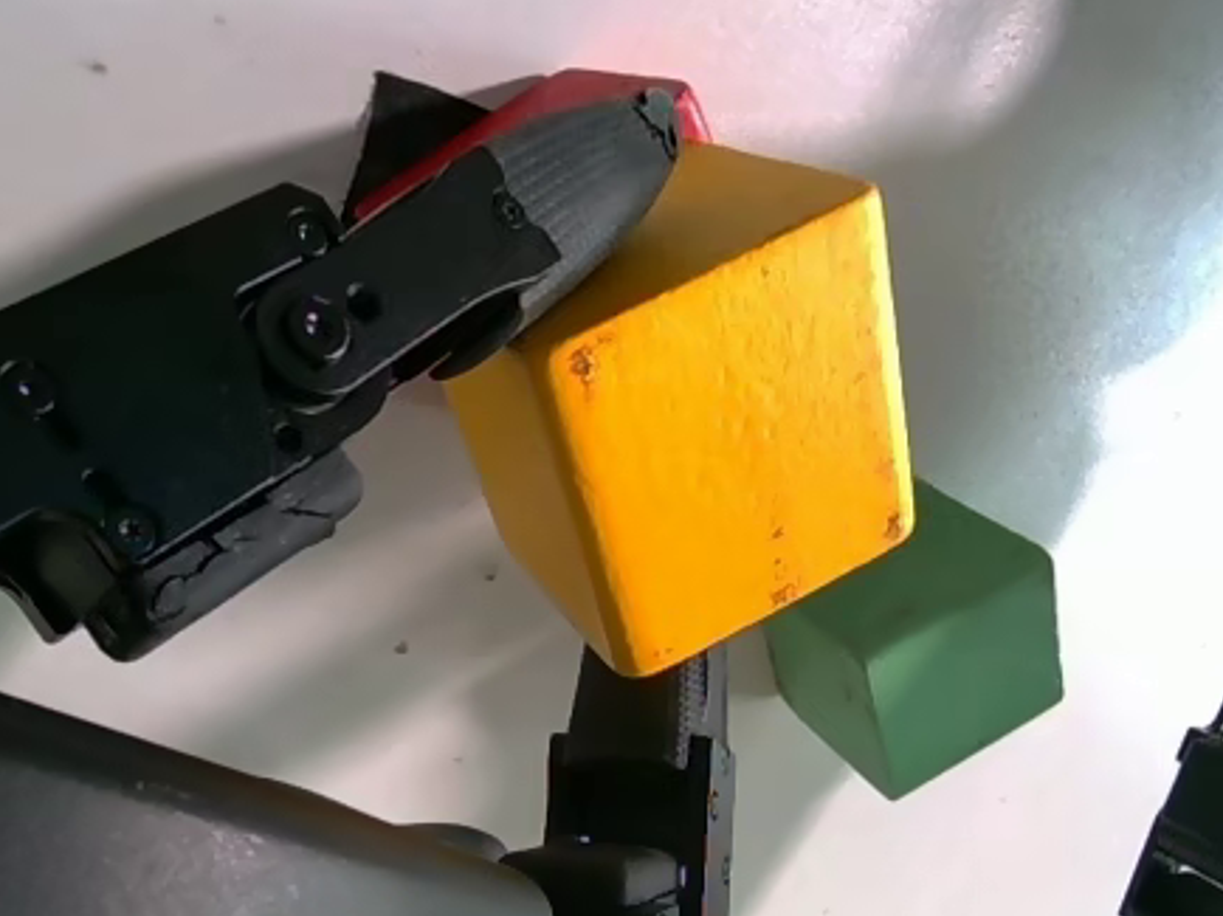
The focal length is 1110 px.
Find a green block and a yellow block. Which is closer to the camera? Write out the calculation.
Green block: pixel (922, 658), depth ≈ 23.1 cm
Yellow block: pixel (691, 438), depth ≈ 12.3 cm
Compare the depths: 12.3 < 23.1
Answer: yellow block
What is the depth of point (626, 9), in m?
0.196
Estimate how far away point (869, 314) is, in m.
0.125
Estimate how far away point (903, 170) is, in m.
0.228
